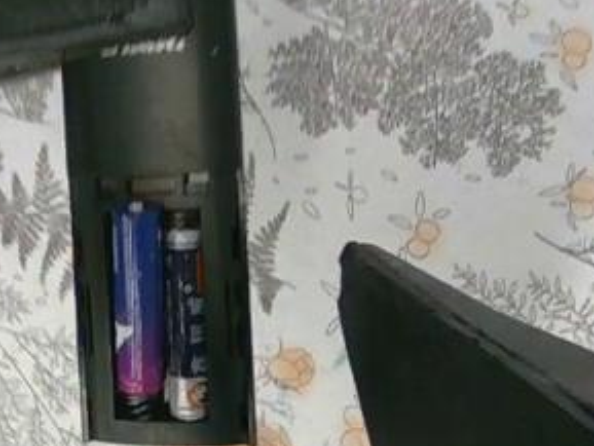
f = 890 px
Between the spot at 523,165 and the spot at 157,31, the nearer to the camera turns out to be the spot at 157,31.
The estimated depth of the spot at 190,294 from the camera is 194 millimeters.
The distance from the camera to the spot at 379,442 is 139 millimeters.
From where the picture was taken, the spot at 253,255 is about 400 millimeters away.
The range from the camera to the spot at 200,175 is 192 millimeters.
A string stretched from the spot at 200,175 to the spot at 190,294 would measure 26 millimeters.
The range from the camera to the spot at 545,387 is 95 millimeters.
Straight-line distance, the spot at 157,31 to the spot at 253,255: 225 millimeters.
